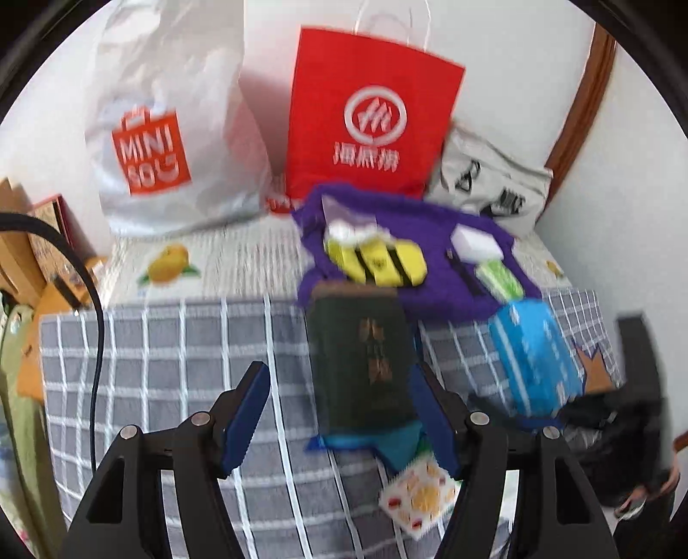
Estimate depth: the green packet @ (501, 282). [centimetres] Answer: Approximately 32.5 cm.
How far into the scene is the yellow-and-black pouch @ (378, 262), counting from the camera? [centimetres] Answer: Approximately 30.0 cm.
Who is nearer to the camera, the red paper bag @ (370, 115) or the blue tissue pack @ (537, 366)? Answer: The blue tissue pack.
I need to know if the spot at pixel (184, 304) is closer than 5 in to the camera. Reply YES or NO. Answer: NO.
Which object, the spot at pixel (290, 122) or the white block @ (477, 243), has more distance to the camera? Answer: The white block @ (477, 243).
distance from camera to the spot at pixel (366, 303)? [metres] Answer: Approximately 0.219 m.
